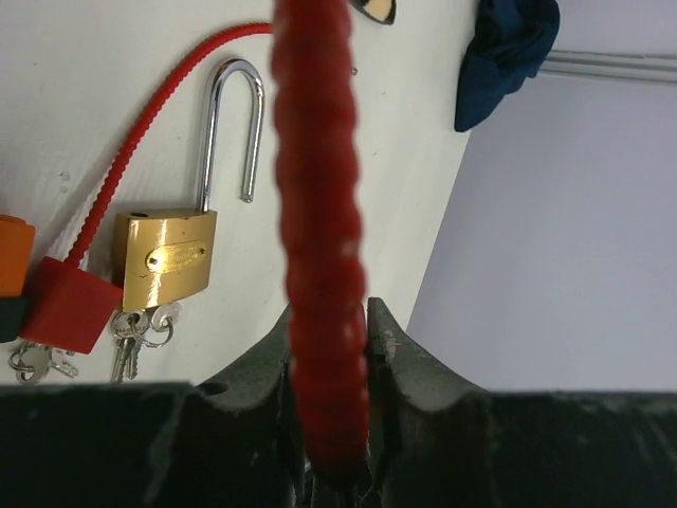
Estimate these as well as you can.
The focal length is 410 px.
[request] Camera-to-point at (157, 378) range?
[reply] That's 23.6 cm.
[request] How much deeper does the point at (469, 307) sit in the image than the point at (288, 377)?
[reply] It's 67.8 cm deeper.
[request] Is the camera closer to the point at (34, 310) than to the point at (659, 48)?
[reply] yes
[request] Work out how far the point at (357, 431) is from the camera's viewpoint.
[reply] 7.1 cm, roughly.
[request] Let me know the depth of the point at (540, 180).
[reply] Looks like 74.4 cm.
